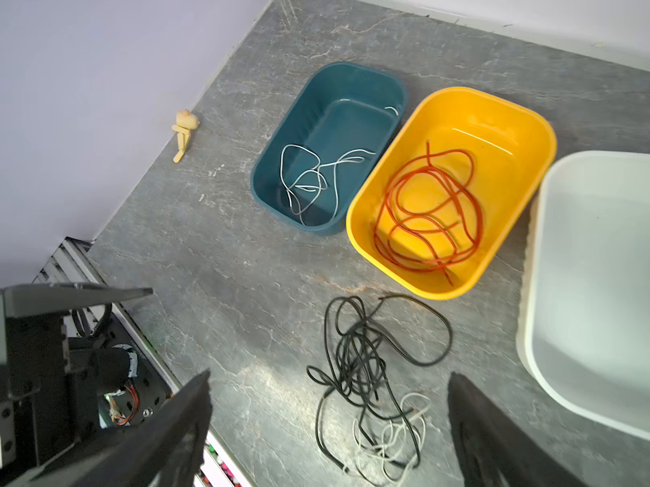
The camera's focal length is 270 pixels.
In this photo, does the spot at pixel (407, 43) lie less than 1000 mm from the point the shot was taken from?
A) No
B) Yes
B
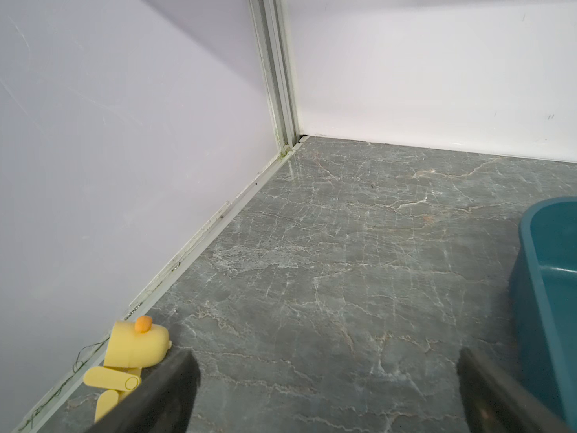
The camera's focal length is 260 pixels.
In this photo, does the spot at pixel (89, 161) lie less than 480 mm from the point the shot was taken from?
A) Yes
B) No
A
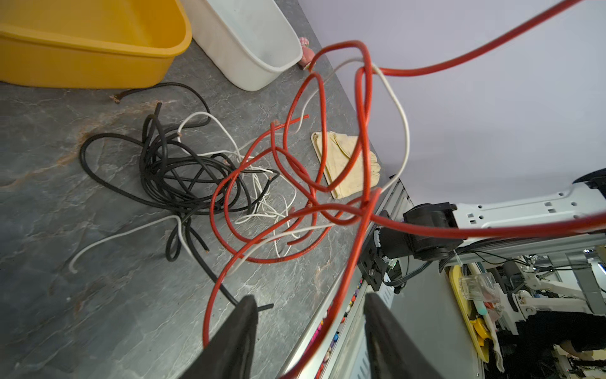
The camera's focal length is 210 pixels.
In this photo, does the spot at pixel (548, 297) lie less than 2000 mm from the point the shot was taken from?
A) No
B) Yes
B
